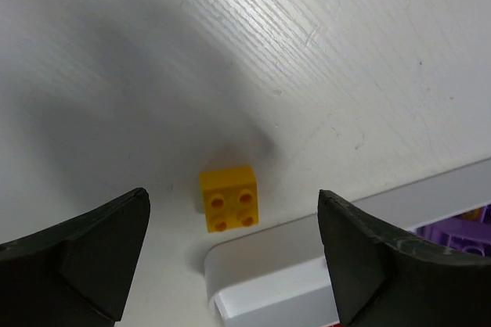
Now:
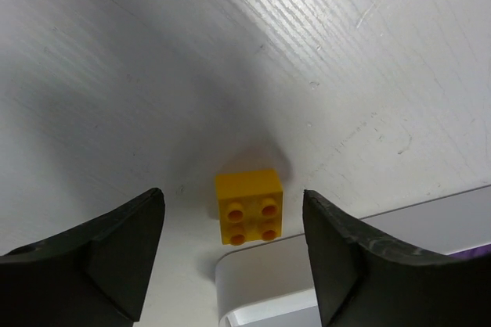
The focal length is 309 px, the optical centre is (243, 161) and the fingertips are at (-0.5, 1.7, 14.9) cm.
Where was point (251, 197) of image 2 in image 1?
[230, 189]
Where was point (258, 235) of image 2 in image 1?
[238, 222]
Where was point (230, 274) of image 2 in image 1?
[217, 261]
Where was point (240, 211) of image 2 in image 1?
[221, 200]
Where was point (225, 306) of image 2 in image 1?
[212, 290]
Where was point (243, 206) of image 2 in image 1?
[223, 196]
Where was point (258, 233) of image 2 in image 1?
[237, 220]
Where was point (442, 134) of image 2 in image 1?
[390, 130]
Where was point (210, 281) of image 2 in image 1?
[200, 273]
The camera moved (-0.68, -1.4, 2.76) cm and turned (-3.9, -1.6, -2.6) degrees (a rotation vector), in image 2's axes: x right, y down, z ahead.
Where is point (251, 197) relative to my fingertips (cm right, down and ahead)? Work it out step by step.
Match in image 1: (230, 189)
Lens distortion: small
Without the rotation = (230, 189) rotated by (3.9, 1.6, 2.6) degrees = (238, 167)
Shift in y = 167 − 197 = -30 px
Pixels from centre = 167 − 161 = 6 px
Depth = (focal length × move down − pixels from centre × move ahead) ÷ shift = (309 × (-1.4) − 6 × 2.76) ÷ (-30) = (-432.6 − 16.56) ÷ (-30) = -449.16 ÷ (-30) = 15.0 cm
Right of the camera = (x − centre x) × depth ÷ focal length = (251 − 243) × 15.0 ÷ 309 = 0.4 cm
Down from the camera = (y − centre y) × depth ÷ focal length = (197 − 161) × 15.0 ÷ 309 = 1.7 cm
Offset = (right, down, depth) − fingertips = (0.4, 1.7, 15.0) − (-0.5, 1.7, 14.9) = (0.9, 0.0, 0.1) cm
Would closing now pinch that exact spot? yes
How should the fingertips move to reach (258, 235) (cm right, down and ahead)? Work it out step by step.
Match in image 1: (238, 222)
Lens distortion: small
Without the rotation = (238, 222) rotated by (3.9, 1.6, 2.6) degrees = (244, 200)
Shift in y = 200 − 235 = -35 px
Pixels from centre = 200 − 161 = 39 px
Depth = (focal length × move down − pixels from centre × move ahead) ÷ shift = (309 × (-1.4) − 39 × 2.76) ÷ (-35) = (-432.6 − 107.64) ÷ (-35) = -540.24 ÷ (-35) = 15.4 cm
Right of the camera = (x − centre x) × depth ÷ focal length = (258 − 243) × 15.4 ÷ 309 = 0.7 cm
Down from the camera = (y − centre y) × depth ÷ focal length = (235 − 161) × 15.4 ÷ 309 = 3.7 cm
Offset = (right, down, depth) − fingertips = (0.7, 3.7, 15.4) − (-0.5, 1.7, 14.9) = (1.2, 2.0, 0.5) cm
Would closing now pinch that exact spot? maybe
